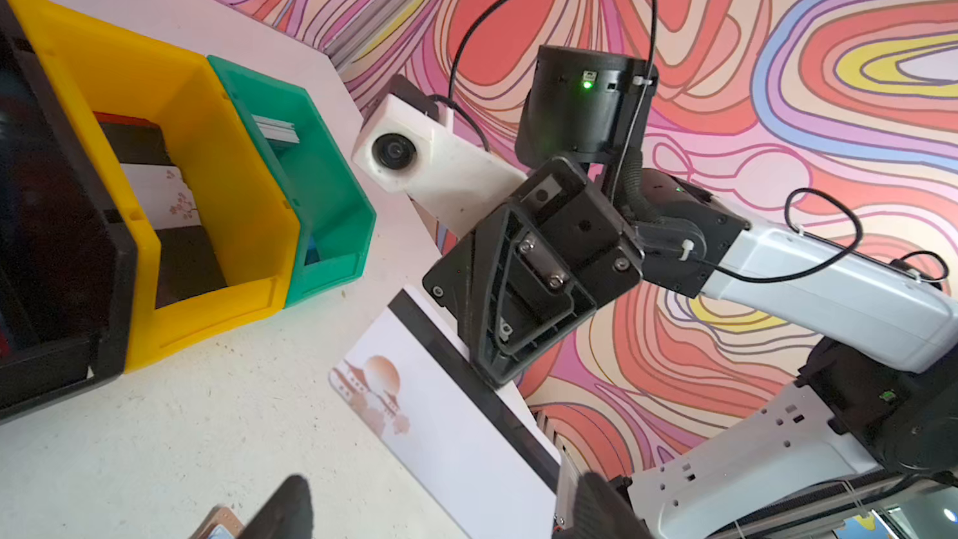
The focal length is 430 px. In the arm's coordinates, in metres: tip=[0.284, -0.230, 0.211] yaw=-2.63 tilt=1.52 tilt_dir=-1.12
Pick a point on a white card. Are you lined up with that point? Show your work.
White card: at (457, 449)
Where the gripper would land, going straight down: below the image
Error right in the image ≈ 0.018 m
Error up in the image ≈ 0.026 m
Image right, in the arm's axes = (cos(yaw), sin(yaw)) = (cos(-2.63), sin(-2.63)) = (-0.872, -0.490)
Image up, in the arm's axes = (-sin(yaw), cos(yaw)) = (0.490, -0.872)
Move = error right × image right + error up × image up = 0.018 × (-0.872, -0.490) + 0.026 × (0.490, -0.872) = (-0.003, -0.031) m
Target = tip + move = (0.284, -0.230) + (-0.003, -0.031) = (0.281, -0.261) m
Length of the move = √((-0.003)² + (-0.031)²) = 0.031 m
Lined up (within 0.02 m)? 0.031 ≥ 0.02, so no
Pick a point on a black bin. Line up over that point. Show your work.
Black bin: at (48, 275)
Where the gripper would land, going straight down: below the image
Error right in the image ≈ -0.097 m
Error up in the image ≈ 0.119 m
Image right, in the arm's axes = (cos(yaw), sin(yaw)) = (cos(-2.63), sin(-2.63)) = (-0.872, -0.490)
Image up, in the arm's axes = (-sin(yaw), cos(yaw)) = (0.490, -0.872)
Move = error right × image right + error up × image up = -0.097 × (-0.872, -0.490) + 0.119 × (0.490, -0.872) = (0.143, -0.056) m
Target = tip + move = (0.284, -0.230) + (0.143, -0.056) = (0.427, -0.286) m
Length of the move = √(0.143² + (-0.056)²) = 0.154 m
Lined up already (within 0.02 m)? 0.154 ≥ 0.02, so no
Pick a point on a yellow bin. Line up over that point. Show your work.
Yellow bin: at (202, 316)
Where the gripper would land, going straight down: below the image
Error right in the image ≈ -0.032 m
Error up in the image ≈ 0.144 m
Image right, in the arm's axes = (cos(yaw), sin(yaw)) = (cos(-2.63), sin(-2.63)) = (-0.872, -0.490)
Image up, in the arm's axes = (-sin(yaw), cos(yaw)) = (0.490, -0.872)
Move = error right × image right + error up × image up = -0.032 × (-0.872, -0.490) + 0.144 × (0.490, -0.872) = (0.098, -0.110) m
Target = tip + move = (0.284, -0.230) + (0.098, -0.110) = (0.382, -0.340) m
Length of the move = √(0.098² + (-0.110)²) = 0.147 m
Lined up already (within 0.02 m)? 0.147 ≥ 0.02, so no
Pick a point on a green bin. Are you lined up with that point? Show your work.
Green bin: at (330, 268)
Where the gripper would land, going straight down: below the image
Error right in the image ≈ 0.030 m
Error up in the image ≈ 0.264 m
Image right, in the arm's axes = (cos(yaw), sin(yaw)) = (cos(-2.63), sin(-2.63)) = (-0.872, -0.490)
Image up, in the arm's axes = (-sin(yaw), cos(yaw)) = (0.490, -0.872)
Move = error right × image right + error up × image up = 0.030 × (-0.872, -0.490) + 0.264 × (0.490, -0.872) = (0.103, -0.245) m
Target = tip + move = (0.284, -0.230) + (0.103, -0.245) = (0.387, -0.475) m
Length of the move = √(0.103² + (-0.245)²) = 0.266 m
Lined up (within 0.02 m)? 0.266 ≥ 0.02, so no
